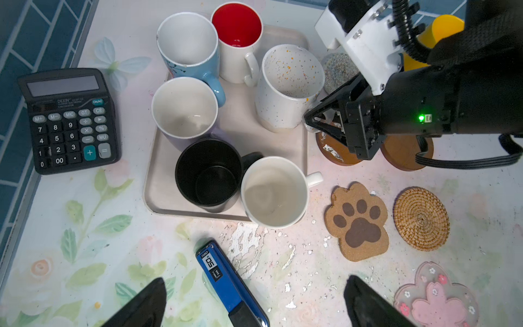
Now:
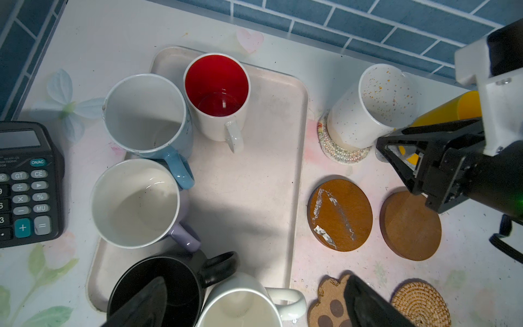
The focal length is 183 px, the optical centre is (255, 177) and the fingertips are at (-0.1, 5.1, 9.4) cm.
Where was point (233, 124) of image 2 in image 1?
[251, 55]
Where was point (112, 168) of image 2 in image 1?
[164, 84]
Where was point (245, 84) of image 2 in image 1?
[259, 26]
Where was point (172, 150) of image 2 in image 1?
[208, 70]
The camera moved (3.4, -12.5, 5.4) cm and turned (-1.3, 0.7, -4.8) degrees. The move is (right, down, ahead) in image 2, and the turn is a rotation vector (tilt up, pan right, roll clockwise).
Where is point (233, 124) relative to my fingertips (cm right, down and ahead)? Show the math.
Same point in image 1: (251, 55)
Lens distortion: small, but non-square pixels can throw off triangulation
Estimated depth ≈ 23.7 cm
Right of the camera ≈ -2.8 cm
Down from the camera ≈ -6.4 cm
From the fingertips = (right, down, depth) - fingertips = (-2.8, -6.4, 23.7) - (-0.1, 5.1, 9.4) = (-2.7, -11.5, 14.3) cm
Between the fingers? no
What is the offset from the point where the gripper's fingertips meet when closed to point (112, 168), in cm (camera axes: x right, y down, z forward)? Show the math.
Same point in image 1: (164, 84)
Lens distortion: small, but non-square pixels can throw off triangulation
Estimated depth ≈ 19.1 cm
Right of the camera = (x - centre x) × depth / focal length = (112 - 255) × 19.1 / 183 = -14.9 cm
Down from the camera = (y - centre y) × depth / focal length = (168 - 177) × 19.1 / 183 = -0.9 cm
From the fingertips = (right, down, depth) - fingertips = (-14.9, -0.9, 19.1) - (-0.1, 5.1, 9.4) = (-14.8, -6.0, 9.7) cm
Between the fingers? no
